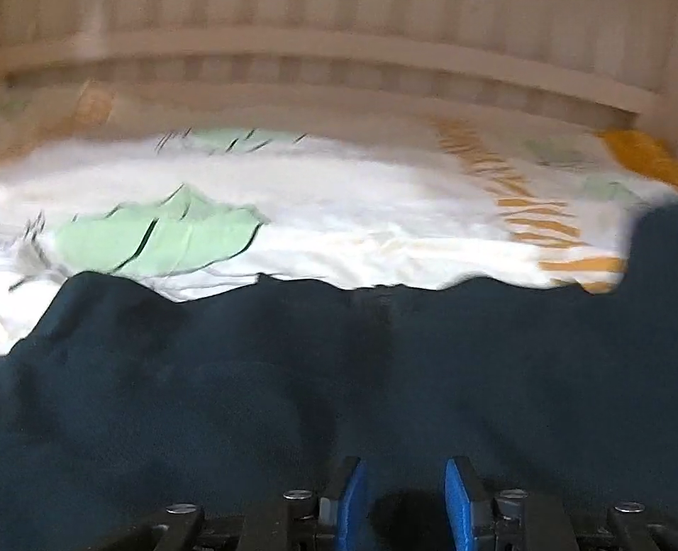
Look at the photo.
dist pixel [225, 112] to the pale slatted headboard @ [343, 6] = 389 millimetres
